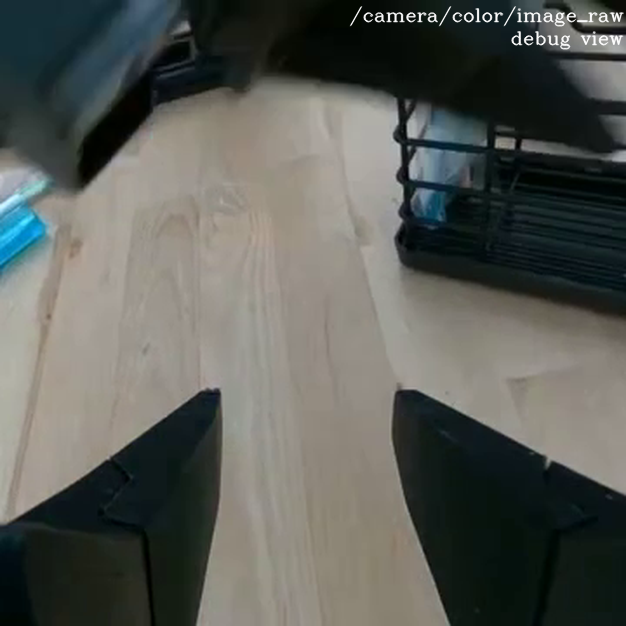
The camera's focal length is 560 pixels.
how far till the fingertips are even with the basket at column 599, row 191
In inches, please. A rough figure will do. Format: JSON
{"value_in": 7}
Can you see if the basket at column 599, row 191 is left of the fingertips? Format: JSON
{"value": false}
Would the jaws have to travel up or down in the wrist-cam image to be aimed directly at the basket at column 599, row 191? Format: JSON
{"value": "up"}
